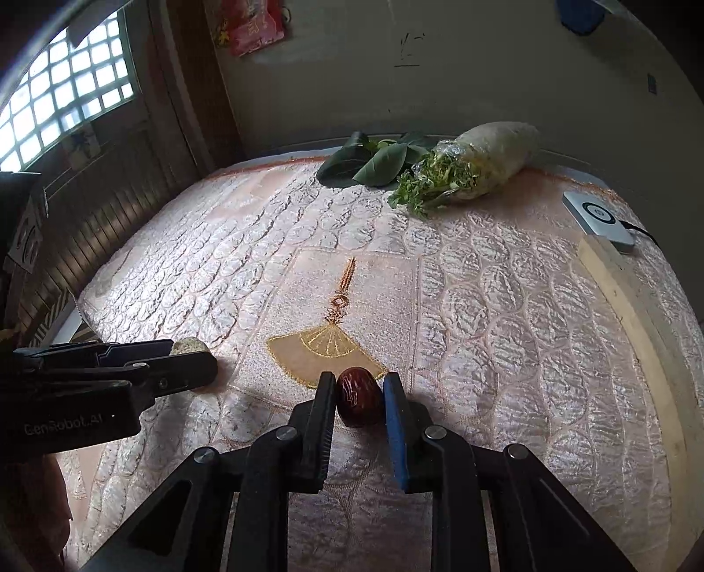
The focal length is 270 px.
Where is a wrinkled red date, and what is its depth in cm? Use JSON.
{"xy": [360, 400], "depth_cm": 10.8}
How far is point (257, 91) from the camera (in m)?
0.473
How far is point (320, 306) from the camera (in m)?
0.178
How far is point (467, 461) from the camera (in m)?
0.060
